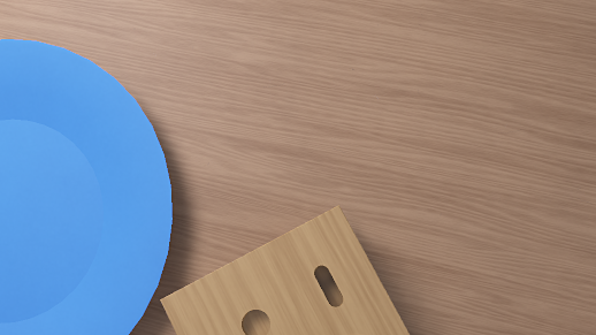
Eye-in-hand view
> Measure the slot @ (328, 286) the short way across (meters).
0.009
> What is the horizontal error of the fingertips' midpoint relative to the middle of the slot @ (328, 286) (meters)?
0.054
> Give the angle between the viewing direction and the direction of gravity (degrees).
12
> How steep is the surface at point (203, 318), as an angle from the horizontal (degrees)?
0
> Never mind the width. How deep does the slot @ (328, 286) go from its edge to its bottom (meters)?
0.016
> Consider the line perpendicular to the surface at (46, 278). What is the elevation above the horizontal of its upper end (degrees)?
90
